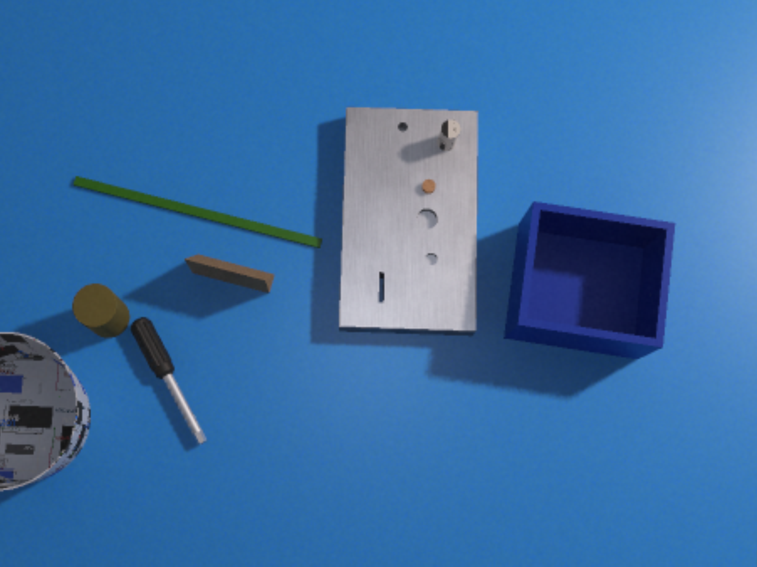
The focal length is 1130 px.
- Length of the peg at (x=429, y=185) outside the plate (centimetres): 0.7
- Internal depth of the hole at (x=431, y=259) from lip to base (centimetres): 0.7
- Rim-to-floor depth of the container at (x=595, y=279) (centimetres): 7.2
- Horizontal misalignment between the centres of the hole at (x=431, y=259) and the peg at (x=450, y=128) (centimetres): 10.9
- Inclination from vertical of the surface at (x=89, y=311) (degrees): 90
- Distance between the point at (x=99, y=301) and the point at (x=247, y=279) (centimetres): 12.7
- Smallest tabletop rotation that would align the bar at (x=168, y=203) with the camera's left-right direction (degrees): 14
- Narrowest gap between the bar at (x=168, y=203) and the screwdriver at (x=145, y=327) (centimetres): 10.3
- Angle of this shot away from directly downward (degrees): 11
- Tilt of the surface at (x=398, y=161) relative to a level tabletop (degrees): 0
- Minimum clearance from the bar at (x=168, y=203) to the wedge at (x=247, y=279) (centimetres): 3.3
